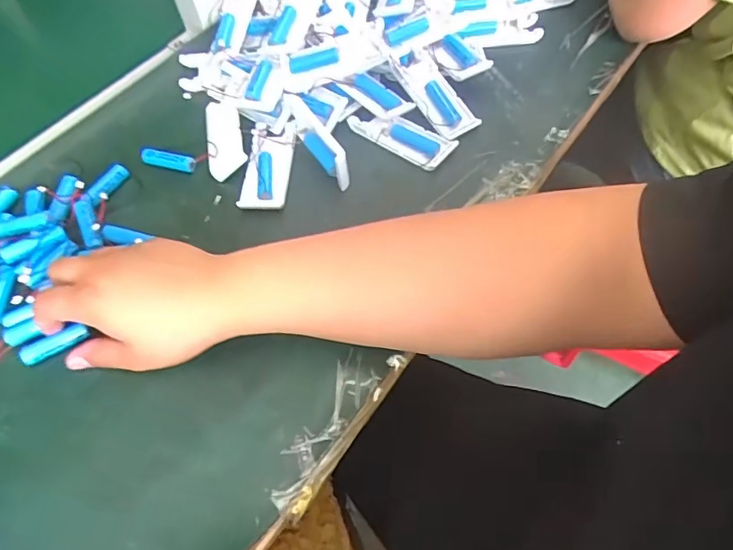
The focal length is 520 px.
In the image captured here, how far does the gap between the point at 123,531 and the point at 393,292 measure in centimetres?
23.1

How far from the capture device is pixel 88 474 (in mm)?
355

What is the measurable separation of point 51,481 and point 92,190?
24.1 cm

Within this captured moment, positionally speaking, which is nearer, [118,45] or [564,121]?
[564,121]

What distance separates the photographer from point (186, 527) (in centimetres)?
33.2

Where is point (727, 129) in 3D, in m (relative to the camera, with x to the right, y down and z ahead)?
(0.436, -0.176, 0.630)

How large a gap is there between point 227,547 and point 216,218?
0.865ft

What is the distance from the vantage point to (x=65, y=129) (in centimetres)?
50.1

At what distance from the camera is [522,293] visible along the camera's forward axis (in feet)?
1.094

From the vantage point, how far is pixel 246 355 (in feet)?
1.220

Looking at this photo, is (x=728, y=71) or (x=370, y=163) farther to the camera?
(x=728, y=71)

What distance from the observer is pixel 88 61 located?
45.34 inches

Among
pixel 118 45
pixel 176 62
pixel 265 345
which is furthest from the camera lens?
pixel 118 45

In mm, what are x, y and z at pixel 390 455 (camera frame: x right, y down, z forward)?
(26, 200, 578)

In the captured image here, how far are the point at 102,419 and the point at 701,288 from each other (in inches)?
15.66

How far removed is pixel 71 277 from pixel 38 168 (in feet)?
0.596

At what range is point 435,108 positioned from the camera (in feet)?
1.613

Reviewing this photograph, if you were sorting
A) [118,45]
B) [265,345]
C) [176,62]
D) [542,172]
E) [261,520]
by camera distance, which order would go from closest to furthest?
1. [261,520]
2. [265,345]
3. [542,172]
4. [176,62]
5. [118,45]

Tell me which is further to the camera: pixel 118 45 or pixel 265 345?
pixel 118 45

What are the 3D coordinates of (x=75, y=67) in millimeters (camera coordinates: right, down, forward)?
(-635, -454, 1142)

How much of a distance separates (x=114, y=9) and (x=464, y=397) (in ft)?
3.334

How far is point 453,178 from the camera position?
464 mm

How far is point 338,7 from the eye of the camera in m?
0.533
